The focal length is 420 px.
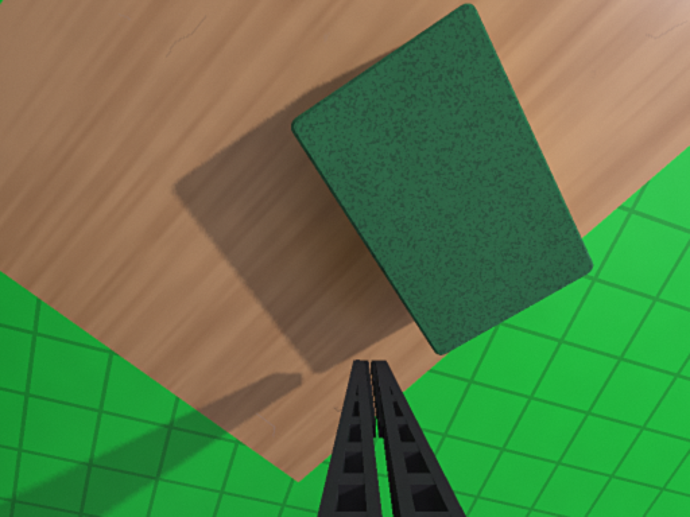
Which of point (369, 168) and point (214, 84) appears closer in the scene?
point (369, 168)

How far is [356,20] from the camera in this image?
5.59 inches

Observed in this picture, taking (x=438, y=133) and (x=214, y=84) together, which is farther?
(x=214, y=84)

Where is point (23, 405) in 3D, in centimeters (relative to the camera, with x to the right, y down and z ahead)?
(-14.0, 6.4, 18.2)

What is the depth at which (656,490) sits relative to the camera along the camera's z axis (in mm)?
215

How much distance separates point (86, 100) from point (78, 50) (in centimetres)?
1.6

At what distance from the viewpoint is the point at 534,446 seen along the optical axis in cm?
20.2

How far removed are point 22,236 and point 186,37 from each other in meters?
0.098

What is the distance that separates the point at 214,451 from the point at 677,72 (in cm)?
24.5

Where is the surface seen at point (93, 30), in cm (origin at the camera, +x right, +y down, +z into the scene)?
(-8.4, -7.6, 13.9)

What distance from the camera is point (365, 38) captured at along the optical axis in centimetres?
14.4

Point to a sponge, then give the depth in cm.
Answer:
(446, 182), 12.8 cm

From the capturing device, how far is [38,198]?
15.5 cm

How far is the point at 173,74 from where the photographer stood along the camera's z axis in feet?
0.473

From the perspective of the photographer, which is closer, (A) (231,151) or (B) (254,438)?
(A) (231,151)

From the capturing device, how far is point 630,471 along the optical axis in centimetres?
21.0

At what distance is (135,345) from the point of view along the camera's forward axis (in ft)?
0.575

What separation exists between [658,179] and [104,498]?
0.927 ft
